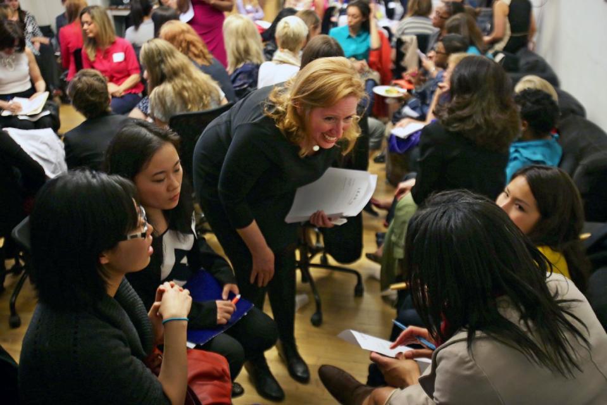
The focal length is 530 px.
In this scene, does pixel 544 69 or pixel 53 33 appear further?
pixel 53 33

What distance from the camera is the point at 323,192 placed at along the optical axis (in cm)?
226

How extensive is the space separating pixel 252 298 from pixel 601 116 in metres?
2.69

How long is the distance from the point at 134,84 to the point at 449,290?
3910mm

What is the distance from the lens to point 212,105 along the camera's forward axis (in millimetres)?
3234

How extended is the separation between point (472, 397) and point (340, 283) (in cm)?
206

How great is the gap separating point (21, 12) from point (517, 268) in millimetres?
6109

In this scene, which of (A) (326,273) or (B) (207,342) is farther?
(A) (326,273)

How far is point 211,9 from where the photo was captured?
16.1 ft

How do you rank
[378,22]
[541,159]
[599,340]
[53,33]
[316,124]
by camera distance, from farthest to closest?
[53,33], [378,22], [541,159], [316,124], [599,340]

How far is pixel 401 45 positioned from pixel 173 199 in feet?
12.2

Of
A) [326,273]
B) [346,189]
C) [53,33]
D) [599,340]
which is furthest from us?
[53,33]

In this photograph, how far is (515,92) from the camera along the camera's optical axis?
2.97 metres

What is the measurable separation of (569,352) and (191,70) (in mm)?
2659

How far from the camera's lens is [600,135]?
9.70ft

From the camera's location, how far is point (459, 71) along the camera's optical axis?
2221mm

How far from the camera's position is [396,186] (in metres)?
4.11

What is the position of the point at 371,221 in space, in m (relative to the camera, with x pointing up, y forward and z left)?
(-0.14, 3.77, -0.48)

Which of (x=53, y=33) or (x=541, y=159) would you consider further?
(x=53, y=33)

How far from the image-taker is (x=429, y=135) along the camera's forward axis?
2260mm

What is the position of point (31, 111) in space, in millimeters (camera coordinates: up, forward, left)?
(645, 3734, 1918)

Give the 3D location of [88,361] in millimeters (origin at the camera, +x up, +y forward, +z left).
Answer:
(-344, 1146, 464)

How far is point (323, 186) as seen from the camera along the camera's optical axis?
7.43 feet
